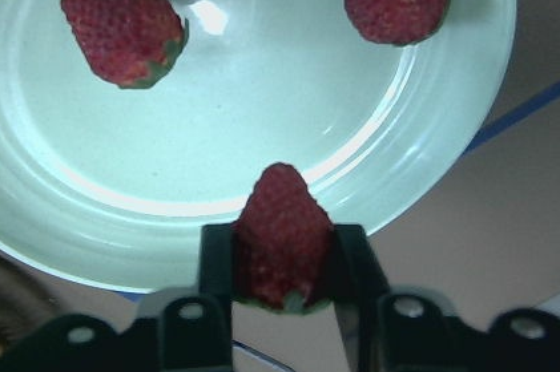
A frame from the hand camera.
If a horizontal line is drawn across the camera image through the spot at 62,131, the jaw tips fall below it.
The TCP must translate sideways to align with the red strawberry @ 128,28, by 4.4 cm left.
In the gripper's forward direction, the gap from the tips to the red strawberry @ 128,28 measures 2.8 cm.
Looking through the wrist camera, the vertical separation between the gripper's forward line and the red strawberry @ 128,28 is 5.5 cm up.
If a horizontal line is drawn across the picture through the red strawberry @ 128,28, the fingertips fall below it.
